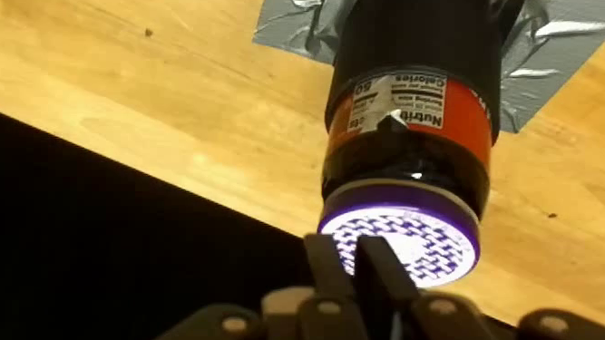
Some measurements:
Find the depth of the lid. Answer: The lid is at a depth of 267 mm.
Find the jar and give the pixel. Answer: (409, 161)
I'd like to know the distance between the spot at pixel (192, 53) and the spot at pixel (243, 240). Answer: Measured in 3D, the distance from the spot at pixel (192, 53) to the spot at pixel (243, 240) is 279 mm.
Tell which is farther away: the spot at pixel (107, 141) or the spot at pixel (474, 246). Answer: Of the pair the spot at pixel (107, 141) and the spot at pixel (474, 246), the one farther out is the spot at pixel (107, 141).
